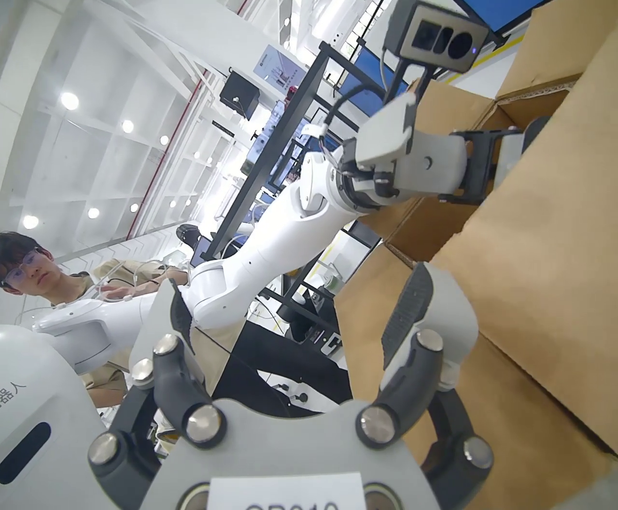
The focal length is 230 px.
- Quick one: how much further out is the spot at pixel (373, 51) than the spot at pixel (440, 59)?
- 98.6 inches.
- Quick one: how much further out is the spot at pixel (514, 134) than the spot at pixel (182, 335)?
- 2.0 inches.
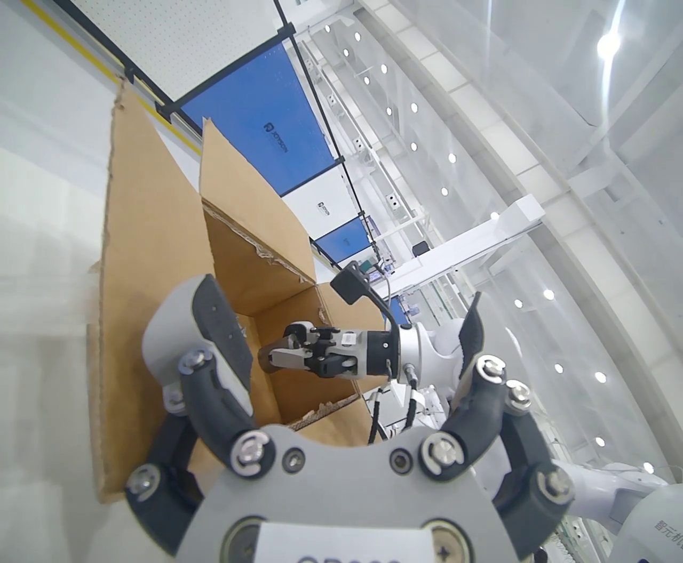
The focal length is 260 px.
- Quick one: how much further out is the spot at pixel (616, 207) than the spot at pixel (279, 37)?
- 88.9 inches.
